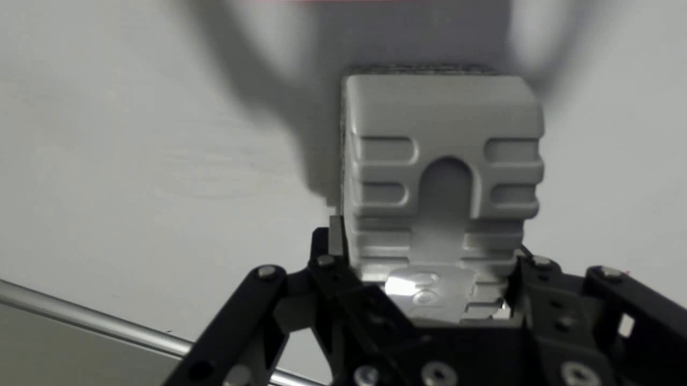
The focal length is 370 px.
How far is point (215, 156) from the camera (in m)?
0.157
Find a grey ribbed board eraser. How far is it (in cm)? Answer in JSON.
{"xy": [444, 130], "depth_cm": 10.6}
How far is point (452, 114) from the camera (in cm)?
10.5
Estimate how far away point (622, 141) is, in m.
0.154
